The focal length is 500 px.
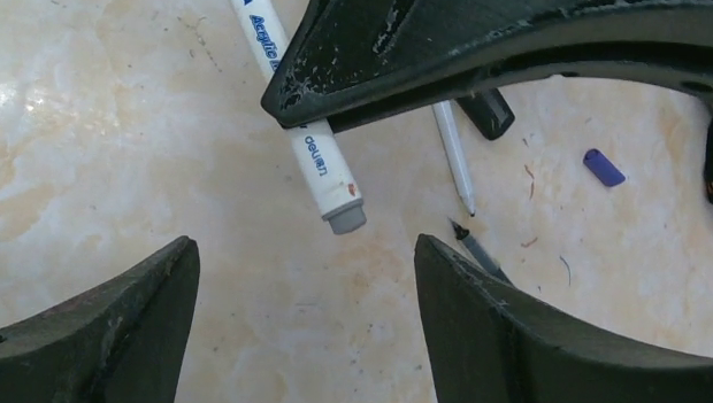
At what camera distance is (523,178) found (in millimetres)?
329

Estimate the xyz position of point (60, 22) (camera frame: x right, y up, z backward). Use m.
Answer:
(-0.131, 0.079, -0.207)

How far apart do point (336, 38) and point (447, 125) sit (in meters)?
0.17

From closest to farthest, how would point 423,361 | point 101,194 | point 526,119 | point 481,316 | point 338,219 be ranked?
point 481,316, point 338,219, point 101,194, point 423,361, point 526,119

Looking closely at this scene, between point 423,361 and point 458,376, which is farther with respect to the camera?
point 423,361

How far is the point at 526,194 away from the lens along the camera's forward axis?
33.0 centimetres

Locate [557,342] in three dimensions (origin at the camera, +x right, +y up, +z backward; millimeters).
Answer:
(31, -22, -80)

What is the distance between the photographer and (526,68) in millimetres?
134

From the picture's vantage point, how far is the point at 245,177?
0.24 meters

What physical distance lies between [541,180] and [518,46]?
23.5 cm

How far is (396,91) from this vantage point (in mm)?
130

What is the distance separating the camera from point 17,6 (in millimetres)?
199

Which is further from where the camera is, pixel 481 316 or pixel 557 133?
pixel 557 133

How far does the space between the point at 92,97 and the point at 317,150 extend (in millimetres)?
133

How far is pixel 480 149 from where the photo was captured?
1.026 ft

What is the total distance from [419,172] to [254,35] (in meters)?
0.16

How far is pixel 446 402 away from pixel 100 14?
8.39 inches

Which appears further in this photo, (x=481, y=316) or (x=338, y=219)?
(x=338, y=219)

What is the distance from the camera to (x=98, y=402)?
0.08m

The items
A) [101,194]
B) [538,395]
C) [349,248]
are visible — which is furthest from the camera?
[349,248]

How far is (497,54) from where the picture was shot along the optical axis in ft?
0.39

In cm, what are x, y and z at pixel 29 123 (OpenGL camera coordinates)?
(-14.1, 3.4, -20.1)

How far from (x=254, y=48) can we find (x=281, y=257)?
0.13 metres
